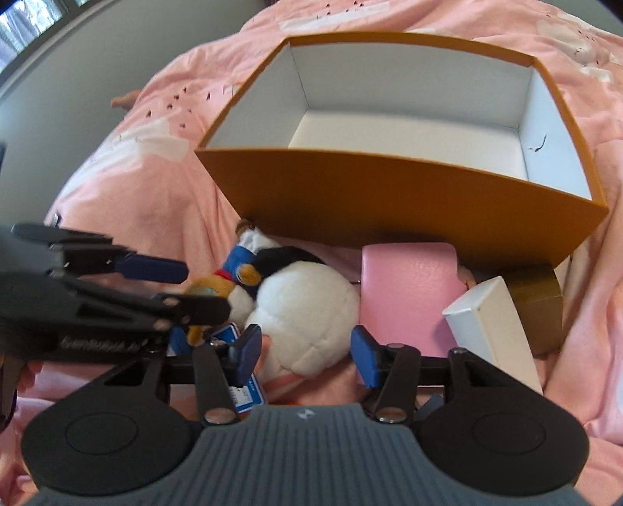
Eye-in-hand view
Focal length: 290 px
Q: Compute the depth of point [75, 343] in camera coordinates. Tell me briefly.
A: It's roughly 7.3 centimeters from the lens.
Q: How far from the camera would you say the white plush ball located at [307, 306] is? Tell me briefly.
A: 17.9 centimeters from the camera.
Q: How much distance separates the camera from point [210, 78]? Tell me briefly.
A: I'd say 44.1 centimeters.
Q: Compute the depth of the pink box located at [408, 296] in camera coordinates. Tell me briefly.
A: Approximately 18.3 centimeters.
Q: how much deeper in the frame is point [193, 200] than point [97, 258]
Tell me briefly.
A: Point [193, 200] is farther by 13.9 centimeters.
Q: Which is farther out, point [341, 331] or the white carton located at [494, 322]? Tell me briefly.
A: Point [341, 331], it's more distant.
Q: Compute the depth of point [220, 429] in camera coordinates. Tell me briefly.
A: That's 5.0 centimeters.
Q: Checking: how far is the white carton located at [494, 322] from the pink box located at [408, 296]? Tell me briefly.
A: Estimated: 6.2 centimeters.
